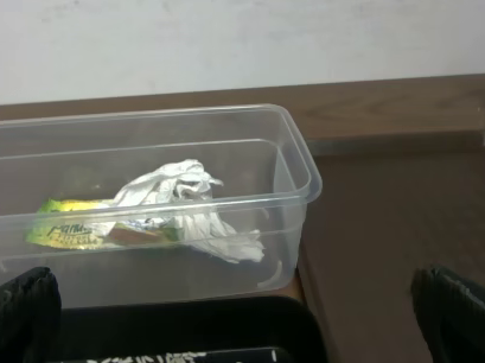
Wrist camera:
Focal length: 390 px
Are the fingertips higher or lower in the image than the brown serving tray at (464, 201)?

In the image, the fingertips appear lower than the brown serving tray at (464, 201).

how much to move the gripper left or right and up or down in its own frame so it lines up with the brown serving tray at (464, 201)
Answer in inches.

Shift 8.9 inches to the right and 5.4 inches down.

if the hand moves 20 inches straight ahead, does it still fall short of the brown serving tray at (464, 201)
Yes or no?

no

